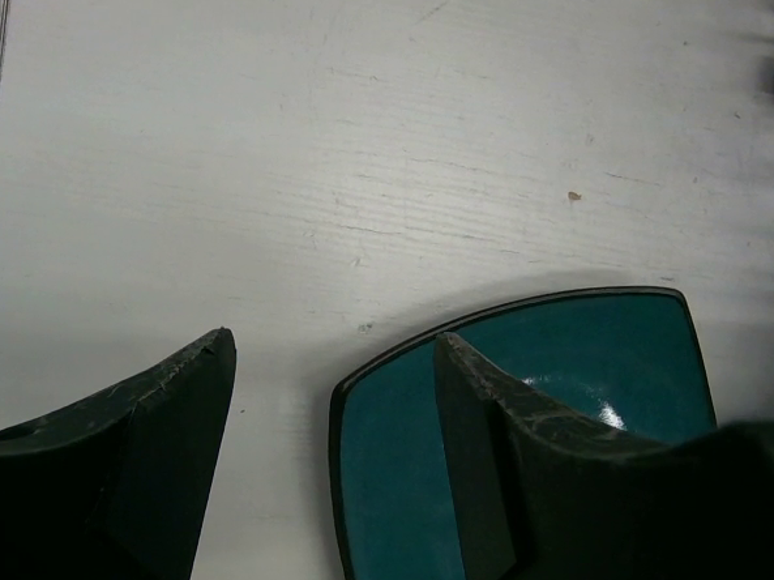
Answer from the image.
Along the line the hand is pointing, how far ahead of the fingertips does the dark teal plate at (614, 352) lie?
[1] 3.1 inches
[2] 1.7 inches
2
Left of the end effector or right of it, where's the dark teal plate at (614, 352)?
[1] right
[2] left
1
